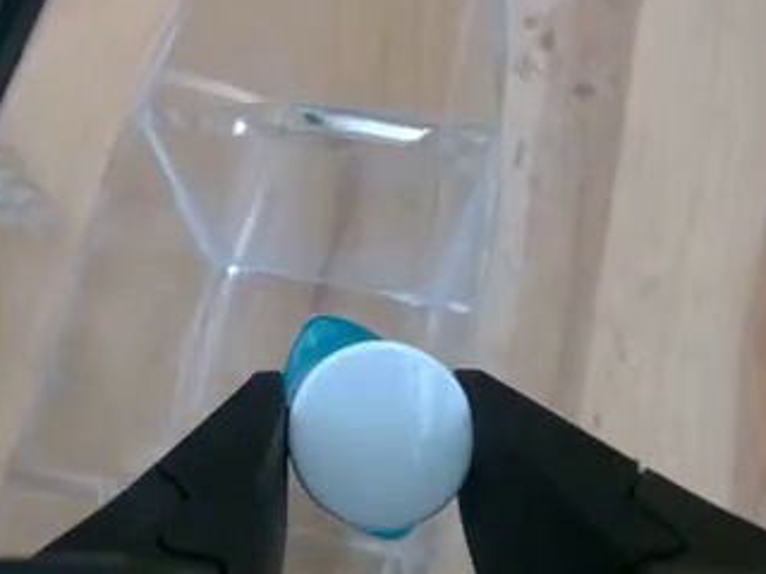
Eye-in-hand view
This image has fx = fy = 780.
Seen from the camera, of the white cap at pixel (379, 429) and the toothbrushing station at pixel (326, 230) the further one is the toothbrushing station.
The width of the white cap at pixel (379, 429) is 2cm.
The estimated distance from the toothbrushing station at pixel (326, 230) to the white cap at pixel (379, 429) is 13cm.
